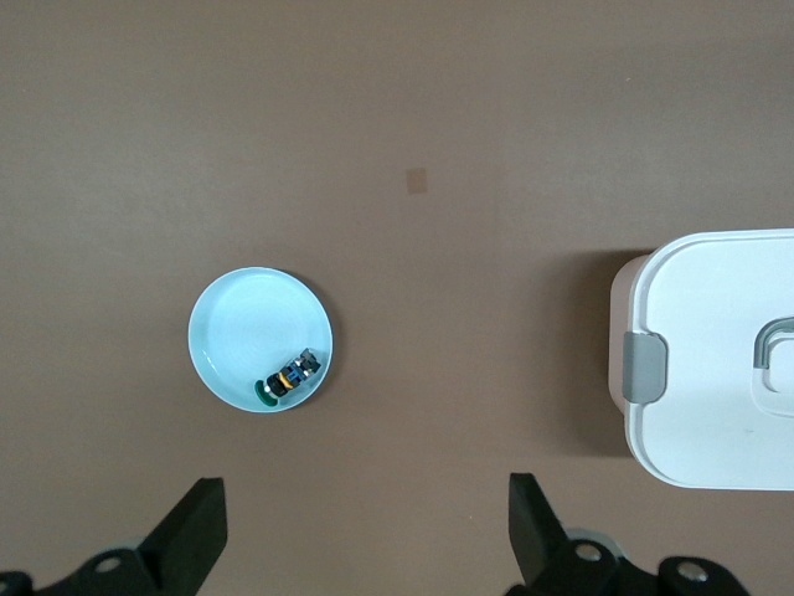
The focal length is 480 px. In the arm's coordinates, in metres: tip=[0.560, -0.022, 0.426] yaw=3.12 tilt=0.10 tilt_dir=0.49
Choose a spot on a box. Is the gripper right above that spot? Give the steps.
Box: at (712, 373)
Spot straight below the gripper: (423, 305)
Error right in the picture ≈ 0.265 m
Error up in the picture ≈ -0.041 m
Picture right, in the arm's axes = (cos(yaw), sin(yaw)) = (cos(3.12), sin(3.12)) = (-1.000, 0.022)
Picture up, in the arm's axes = (-sin(yaw), cos(yaw)) = (-0.022, -1.000)
Move = error right × picture right + error up × picture up = 0.265 × (-1.000, 0.022) + (-0.041) × (-0.022, -1.000) = (-0.264, 0.047) m
Goal = tip + move = (0.560, -0.022) + (-0.264, 0.047) = (0.296, 0.025) m
Length of the move = √((-0.264)² + 0.047²) = 0.268 m
Lined up (within 0.02 m)? 0.268 ≥ 0.02, so no
